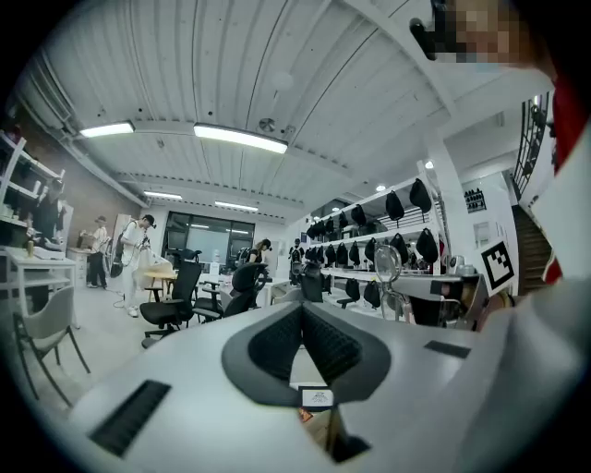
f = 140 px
| pixel (406, 187) distance from viewpoint (m) | 1.04 |
| pixel (257, 174) z distance from camera (m) | 2.78 |
| deeper of pixel (226, 260) and pixel (235, 298) | pixel (226, 260) |
| nearer of pixel (406, 155) and pixel (298, 206) | pixel (406, 155) |
| camera range to pixel (243, 222) (m) | 4.62 |
| pixel (226, 260) ↔ pixel (406, 187) distance (m) | 4.90 |
